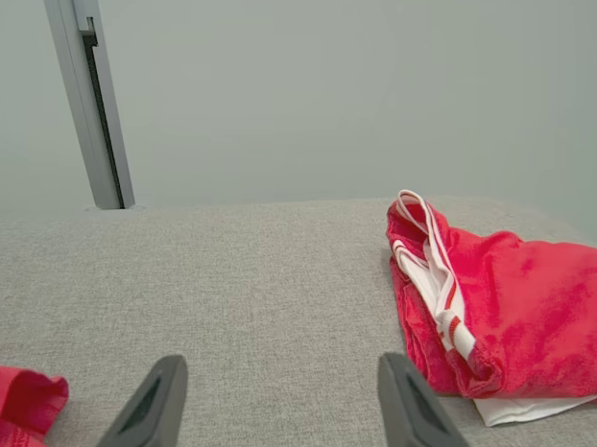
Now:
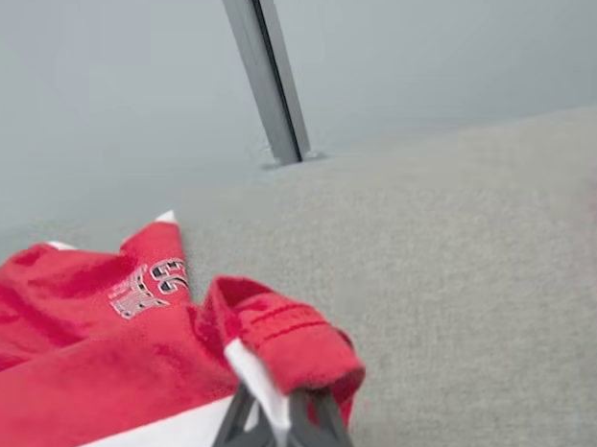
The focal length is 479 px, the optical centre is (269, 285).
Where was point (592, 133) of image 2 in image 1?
[372, 216]
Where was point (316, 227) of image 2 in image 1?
[137, 264]
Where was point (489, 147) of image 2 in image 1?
[294, 216]
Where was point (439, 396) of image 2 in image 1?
[247, 411]
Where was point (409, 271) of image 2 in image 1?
[224, 307]
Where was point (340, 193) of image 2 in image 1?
[163, 237]
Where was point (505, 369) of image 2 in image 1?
[303, 387]
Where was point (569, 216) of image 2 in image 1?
[354, 273]
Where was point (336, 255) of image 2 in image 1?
[156, 289]
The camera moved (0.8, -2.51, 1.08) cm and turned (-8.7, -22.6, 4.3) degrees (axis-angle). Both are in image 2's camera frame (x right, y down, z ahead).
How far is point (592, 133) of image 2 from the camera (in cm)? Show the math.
In image 1: (372, 216)
Lens distortion: too large to triangulate
Estimated depth ≈ 32.4 cm
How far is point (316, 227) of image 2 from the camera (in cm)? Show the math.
In image 1: (137, 264)
Lens distortion: small
Corrected for the turn = (137, 264) rotated by (8.7, 22.6, -4.3) degrees = (325, 194)
Shift in y = 194 - 227 = -33 px
Pixels from centre = 194 - 285 = -91 px
Depth = (focal length * move down - pixels from centre * move ahead) / shift = (479 * (-2.51) - (-91) * 1.08) / (-33) = (-1202.29 - (-98.28)) / (-33) = -1104.01 / (-33) = 33.5 cm
